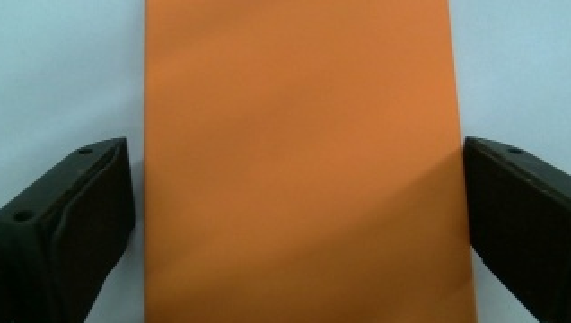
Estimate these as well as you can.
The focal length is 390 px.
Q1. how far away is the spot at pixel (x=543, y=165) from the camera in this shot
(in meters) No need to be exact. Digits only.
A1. 0.07

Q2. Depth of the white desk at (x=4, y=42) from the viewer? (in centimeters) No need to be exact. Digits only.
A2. 10

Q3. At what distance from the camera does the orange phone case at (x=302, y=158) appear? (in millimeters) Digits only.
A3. 83

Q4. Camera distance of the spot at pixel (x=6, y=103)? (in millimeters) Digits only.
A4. 98

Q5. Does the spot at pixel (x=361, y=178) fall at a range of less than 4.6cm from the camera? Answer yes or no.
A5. no

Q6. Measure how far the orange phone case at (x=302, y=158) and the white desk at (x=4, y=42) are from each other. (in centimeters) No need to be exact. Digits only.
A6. 9

